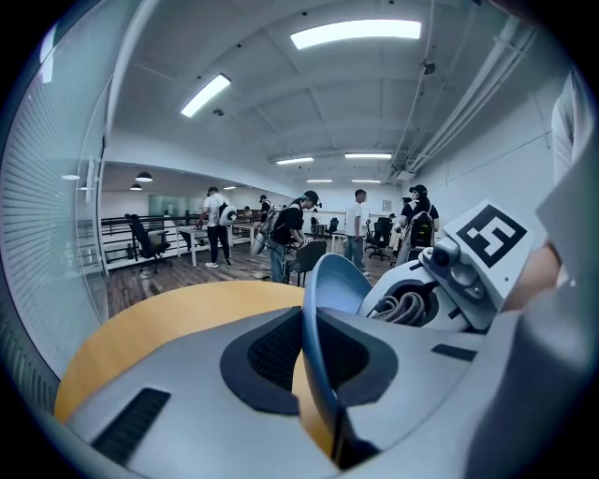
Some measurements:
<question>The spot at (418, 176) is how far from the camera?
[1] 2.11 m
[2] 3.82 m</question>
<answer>[2] 3.82 m</answer>
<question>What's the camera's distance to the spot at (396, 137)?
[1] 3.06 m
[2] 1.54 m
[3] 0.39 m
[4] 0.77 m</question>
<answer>[1] 3.06 m</answer>
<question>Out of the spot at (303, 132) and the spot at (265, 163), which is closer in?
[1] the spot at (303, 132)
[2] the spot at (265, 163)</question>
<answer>[1] the spot at (303, 132)</answer>
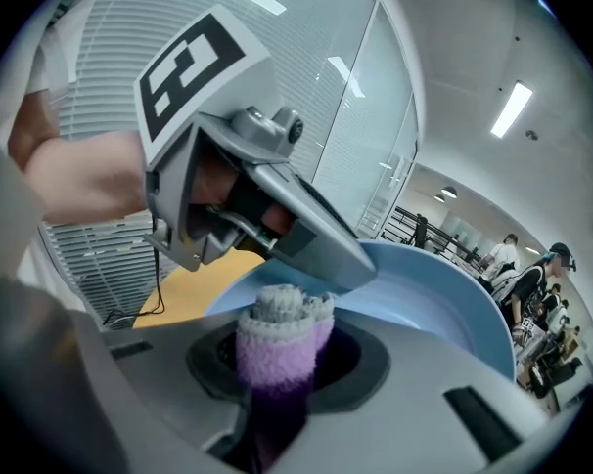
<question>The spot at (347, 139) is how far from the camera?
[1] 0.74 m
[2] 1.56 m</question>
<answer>[1] 0.74 m</answer>
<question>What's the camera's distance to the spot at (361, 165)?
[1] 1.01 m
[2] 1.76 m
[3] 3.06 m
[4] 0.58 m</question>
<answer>[1] 1.01 m</answer>
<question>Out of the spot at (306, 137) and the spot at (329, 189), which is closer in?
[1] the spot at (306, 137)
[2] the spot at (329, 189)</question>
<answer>[1] the spot at (306, 137)</answer>
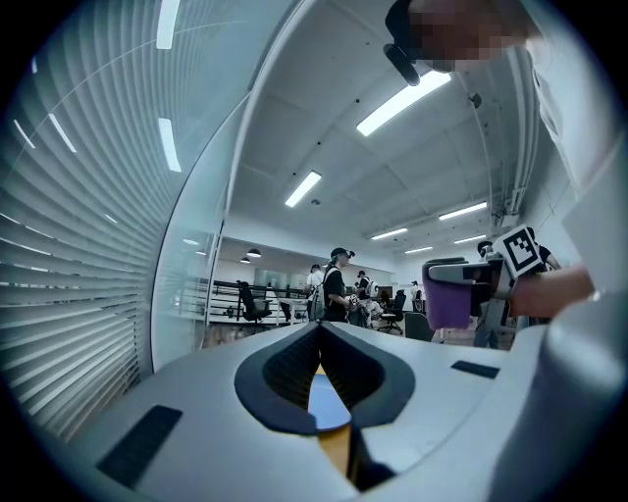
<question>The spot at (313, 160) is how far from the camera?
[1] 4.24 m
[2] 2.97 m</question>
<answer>[2] 2.97 m</answer>
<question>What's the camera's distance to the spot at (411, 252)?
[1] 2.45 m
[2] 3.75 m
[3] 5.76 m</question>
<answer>[3] 5.76 m</answer>
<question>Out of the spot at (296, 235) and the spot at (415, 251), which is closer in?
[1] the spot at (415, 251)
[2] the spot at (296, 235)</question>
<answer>[2] the spot at (296, 235)</answer>
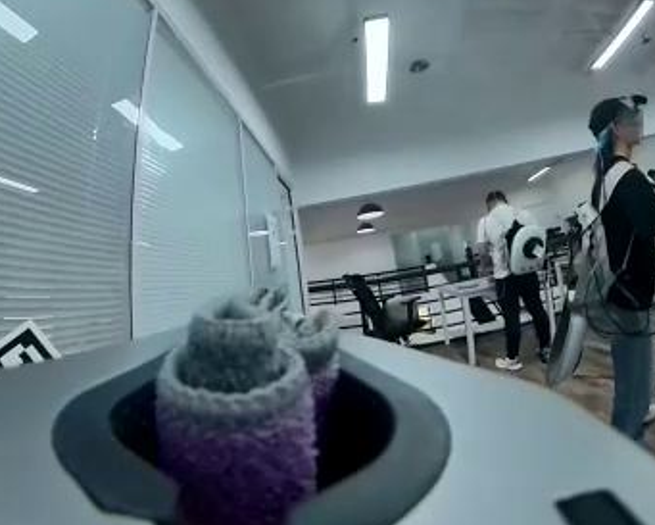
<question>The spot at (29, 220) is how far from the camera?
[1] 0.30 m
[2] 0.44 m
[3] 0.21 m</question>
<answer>[2] 0.44 m</answer>
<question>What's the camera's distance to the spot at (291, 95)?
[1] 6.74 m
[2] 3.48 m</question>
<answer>[2] 3.48 m</answer>
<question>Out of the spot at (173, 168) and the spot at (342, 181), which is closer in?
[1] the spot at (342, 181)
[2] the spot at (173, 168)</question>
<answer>[2] the spot at (173, 168)</answer>
